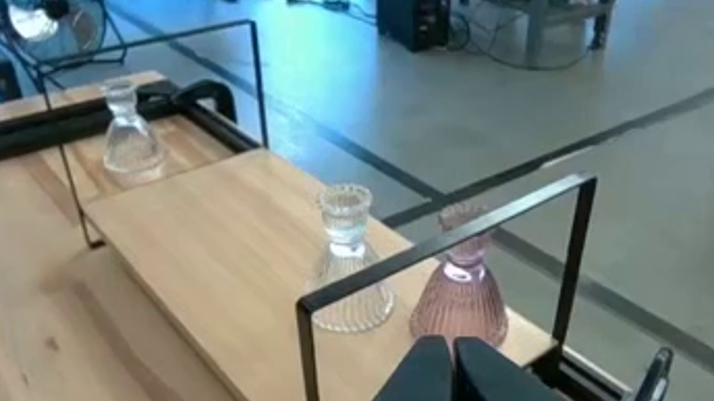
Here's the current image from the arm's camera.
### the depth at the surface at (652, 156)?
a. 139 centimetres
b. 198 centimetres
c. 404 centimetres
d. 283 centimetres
d.

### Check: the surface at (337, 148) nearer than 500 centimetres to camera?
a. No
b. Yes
b.

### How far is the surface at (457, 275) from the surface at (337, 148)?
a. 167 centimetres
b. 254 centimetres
b.

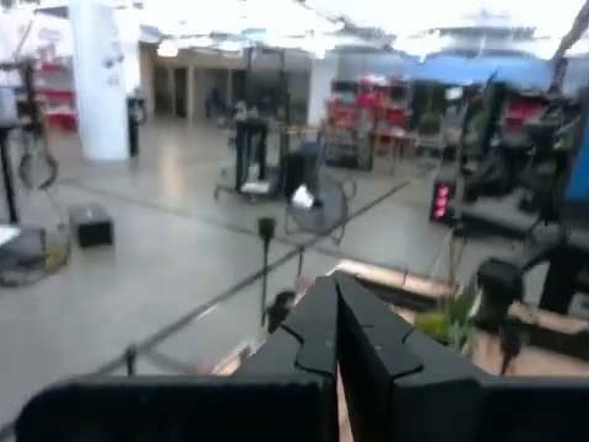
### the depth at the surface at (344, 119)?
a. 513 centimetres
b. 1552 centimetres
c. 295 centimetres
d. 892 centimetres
a.

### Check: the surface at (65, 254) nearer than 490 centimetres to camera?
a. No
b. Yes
b.

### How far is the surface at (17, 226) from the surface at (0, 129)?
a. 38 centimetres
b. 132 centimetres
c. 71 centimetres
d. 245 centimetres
c.

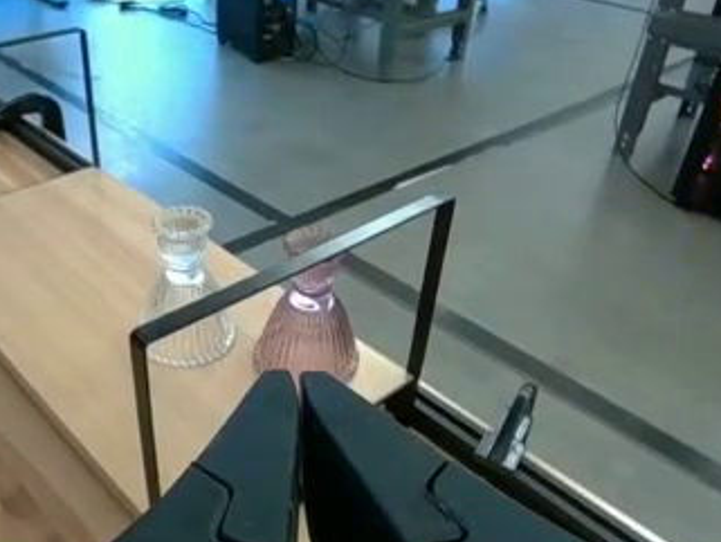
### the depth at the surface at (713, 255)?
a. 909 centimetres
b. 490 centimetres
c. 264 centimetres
c.

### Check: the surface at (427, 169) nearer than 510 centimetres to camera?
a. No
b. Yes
b.

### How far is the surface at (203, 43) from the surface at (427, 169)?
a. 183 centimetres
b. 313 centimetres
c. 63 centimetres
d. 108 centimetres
a.

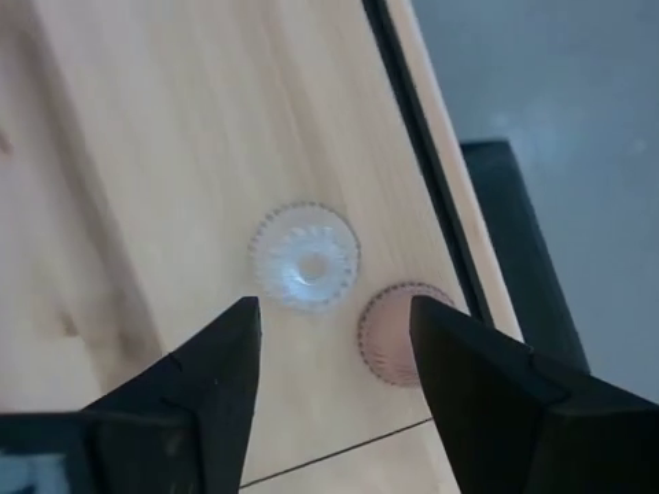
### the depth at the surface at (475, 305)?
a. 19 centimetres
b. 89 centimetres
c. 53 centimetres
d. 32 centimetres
d.

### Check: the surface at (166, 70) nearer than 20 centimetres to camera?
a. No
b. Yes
a.

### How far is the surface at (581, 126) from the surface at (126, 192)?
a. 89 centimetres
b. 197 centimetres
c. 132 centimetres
c.

